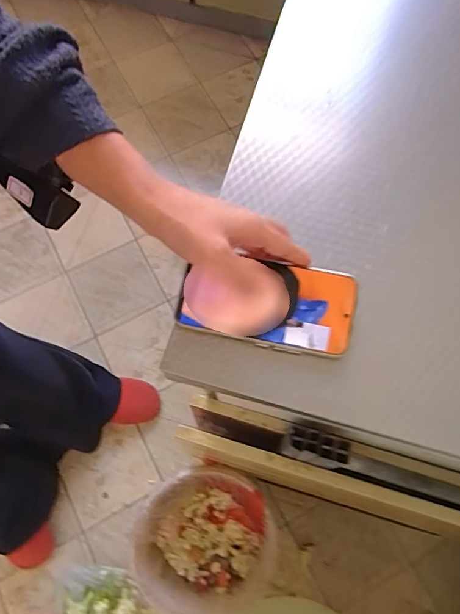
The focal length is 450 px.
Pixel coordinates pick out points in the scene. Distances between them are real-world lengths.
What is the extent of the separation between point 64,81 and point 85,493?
3.246 feet

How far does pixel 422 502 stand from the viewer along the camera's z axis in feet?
1.96

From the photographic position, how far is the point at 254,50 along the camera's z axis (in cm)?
143.2

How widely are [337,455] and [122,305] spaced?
809mm

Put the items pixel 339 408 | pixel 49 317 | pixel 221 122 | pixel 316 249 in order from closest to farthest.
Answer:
pixel 339 408 → pixel 316 249 → pixel 49 317 → pixel 221 122

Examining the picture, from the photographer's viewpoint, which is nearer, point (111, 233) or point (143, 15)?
point (111, 233)

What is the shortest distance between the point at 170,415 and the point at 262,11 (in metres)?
1.18

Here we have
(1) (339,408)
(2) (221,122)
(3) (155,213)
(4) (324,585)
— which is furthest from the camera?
(2) (221,122)

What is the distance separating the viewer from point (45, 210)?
34.6cm

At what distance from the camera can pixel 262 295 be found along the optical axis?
1.279 ft

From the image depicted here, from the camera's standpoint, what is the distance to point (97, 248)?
124.7 centimetres

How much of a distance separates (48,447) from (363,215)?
2.775 ft

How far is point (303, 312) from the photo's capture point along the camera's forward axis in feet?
1.27

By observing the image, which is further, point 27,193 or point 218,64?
point 218,64

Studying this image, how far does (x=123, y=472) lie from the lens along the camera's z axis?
106.5cm

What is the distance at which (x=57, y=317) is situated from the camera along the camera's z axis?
3.899 feet

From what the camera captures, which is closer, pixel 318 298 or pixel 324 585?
pixel 318 298

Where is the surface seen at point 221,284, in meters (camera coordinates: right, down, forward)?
(-0.007, -0.019, 0.390)

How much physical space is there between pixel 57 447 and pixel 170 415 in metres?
0.26

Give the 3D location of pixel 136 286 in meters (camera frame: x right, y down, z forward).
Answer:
(-0.249, -0.054, 1.208)

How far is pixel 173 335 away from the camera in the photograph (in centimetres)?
40.2

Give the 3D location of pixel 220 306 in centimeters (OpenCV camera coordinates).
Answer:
(-0.8, -0.1, 39.0)

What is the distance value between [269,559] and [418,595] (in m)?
0.43
